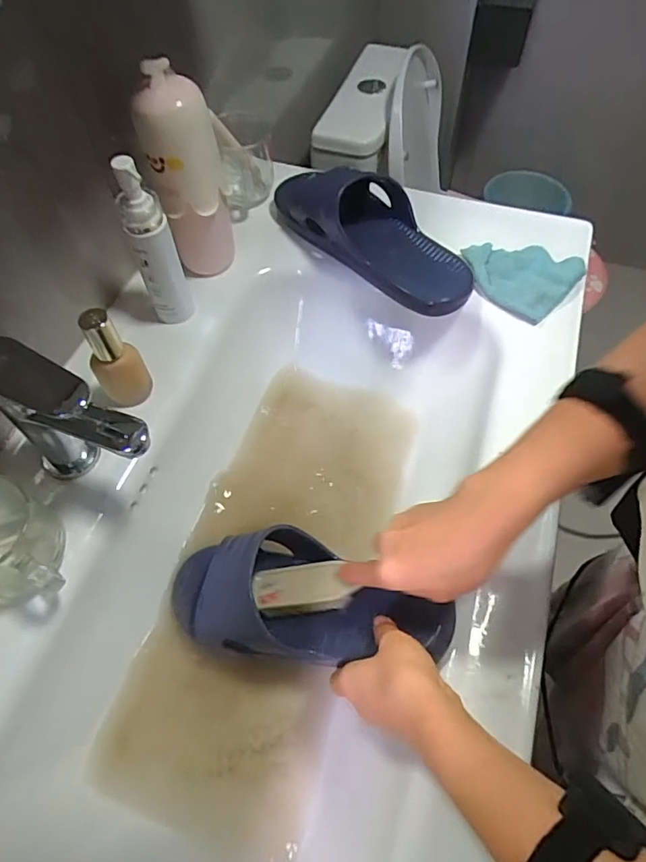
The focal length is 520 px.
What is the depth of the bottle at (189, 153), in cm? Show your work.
Edges: (157, 56), (213, 276)
Real size parallel to the image plane ≈ 23.7 cm
Apparent size = sqrt((213 - 157)^2 + (276 - 56)^2) = 227 px
Depth = focal length * real size / apparent size = 520 * 23.7 / 227 = 54.3 cm
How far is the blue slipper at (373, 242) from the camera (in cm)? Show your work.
Edges: (283, 181), (467, 301)
Real size parallel to the image plane ≈ 25.9 cm
Apparent size = sqrt((467 - 283)^2 + (301 - 181)^2) = 220 px
Depth = focal length * real size / apparent size = 520 * 25.9 / 220 = 61.2 cm
